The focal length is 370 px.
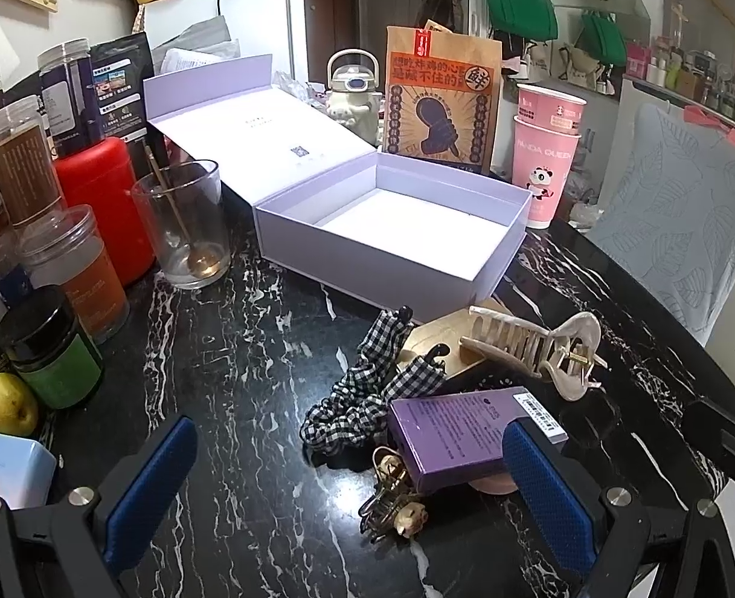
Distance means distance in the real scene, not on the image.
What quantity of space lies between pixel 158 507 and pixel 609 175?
6.645 feet

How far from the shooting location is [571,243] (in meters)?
0.42

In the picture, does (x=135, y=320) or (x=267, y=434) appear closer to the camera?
(x=267, y=434)

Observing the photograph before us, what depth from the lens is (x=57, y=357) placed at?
0.19m

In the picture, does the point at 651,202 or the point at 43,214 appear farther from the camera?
the point at 651,202

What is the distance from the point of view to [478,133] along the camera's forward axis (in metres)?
0.45

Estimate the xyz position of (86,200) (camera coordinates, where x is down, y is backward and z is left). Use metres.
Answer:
(-0.095, -0.265, 0.260)

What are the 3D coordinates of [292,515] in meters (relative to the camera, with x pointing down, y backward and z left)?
(0.120, -0.178, 0.040)

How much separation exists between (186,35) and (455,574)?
2.761ft

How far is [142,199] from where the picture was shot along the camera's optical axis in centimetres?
26.4

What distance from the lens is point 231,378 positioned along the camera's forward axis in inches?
10.03

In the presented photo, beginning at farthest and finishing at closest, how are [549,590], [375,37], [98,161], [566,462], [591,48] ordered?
[375,37]
[591,48]
[98,161]
[549,590]
[566,462]

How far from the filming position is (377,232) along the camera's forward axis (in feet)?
1.35

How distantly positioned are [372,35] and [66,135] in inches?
145.27

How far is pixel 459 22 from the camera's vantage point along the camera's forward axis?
5.653ft

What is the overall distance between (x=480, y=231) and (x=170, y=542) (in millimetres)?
421

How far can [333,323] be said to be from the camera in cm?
30.3
